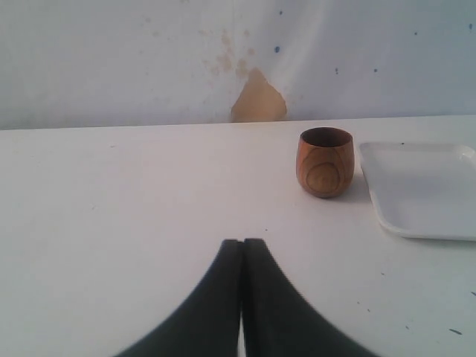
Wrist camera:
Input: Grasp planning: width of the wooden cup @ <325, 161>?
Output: around 3 in
